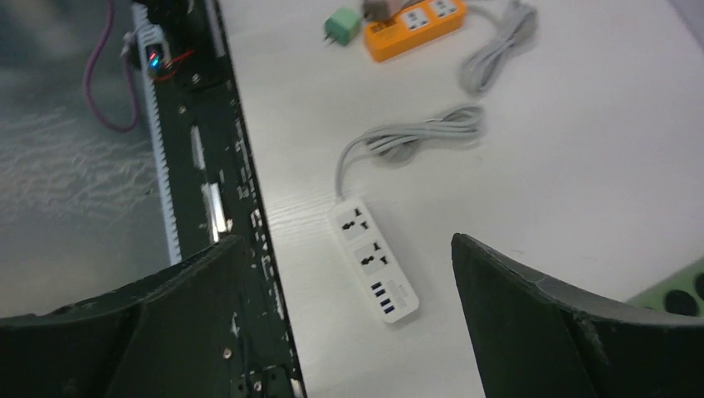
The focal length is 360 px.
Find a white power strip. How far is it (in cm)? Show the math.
Location: (392, 296)
Edges: (339, 203), (403, 317)
Size in pixels = sqrt((403 - 339)^2 + (317 - 203)^2) = 131 px
Real size ≈ 15.7 cm
Distance = focal length * real size / size in pixels = 360 * 15.7 / 131 = 43.1 cm
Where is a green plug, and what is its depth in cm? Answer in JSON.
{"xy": [343, 24], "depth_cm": 54.1}
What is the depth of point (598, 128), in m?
0.515
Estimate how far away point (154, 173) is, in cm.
50.4
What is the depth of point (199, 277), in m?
0.104
